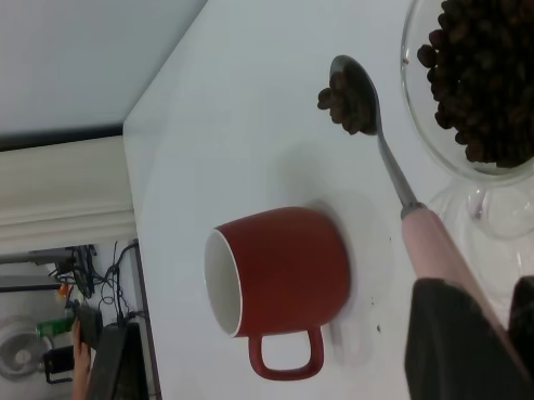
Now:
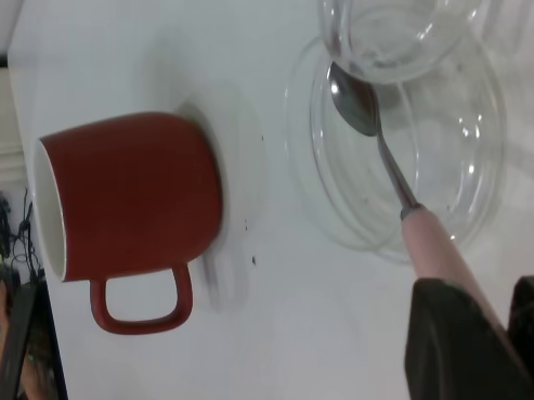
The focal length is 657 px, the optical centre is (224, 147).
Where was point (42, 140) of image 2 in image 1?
[219, 228]
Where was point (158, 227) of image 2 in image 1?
[305, 299]
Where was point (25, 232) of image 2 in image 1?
[114, 276]
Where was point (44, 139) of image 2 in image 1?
[221, 227]
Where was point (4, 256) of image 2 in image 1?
[86, 296]
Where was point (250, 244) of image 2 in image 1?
[375, 315]
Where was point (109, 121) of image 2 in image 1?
[264, 216]
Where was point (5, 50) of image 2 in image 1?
[121, 122]
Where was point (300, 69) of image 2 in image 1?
[424, 196]
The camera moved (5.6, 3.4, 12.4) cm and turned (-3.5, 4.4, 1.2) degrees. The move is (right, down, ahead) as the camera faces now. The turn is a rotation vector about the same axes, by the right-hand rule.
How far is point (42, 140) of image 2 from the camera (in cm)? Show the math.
Match in image 1: (219, 228)
Lens distortion: small
With the camera's turn undone = (219, 228) rotated by (3.5, -4.4, -1.2) degrees = (170, 188)
Shift in x = 170 - 42 = 128 px
Pixels from centre = 170 - 224 = -54 px
Depth = (focal length * move right - pixels from centre * move ahead) / shift = (657 * 5.6 - (-54) * 12.4) / 128 = (3679.2 - (-669.6)) / 128 = 4348.8 / 128 = 34.0 cm
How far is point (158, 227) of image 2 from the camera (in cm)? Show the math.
Match in image 1: (305, 299)
Lens distortion: small
With the camera's turn undone = (305, 299) rotated by (3.5, -4.4, -1.2) degrees = (256, 255)
Shift in x = 256 - 158 = 98 px
Pixels from centre = 256 - 224 = 32 px
Depth = (focal length * move right - pixels from centre * move ahead) / shift = (657 * 5.6 - 32 * 12.4) / 98 = (3679.2 - 396.8) / 98 = 3282.4 / 98 = 33.5 cm
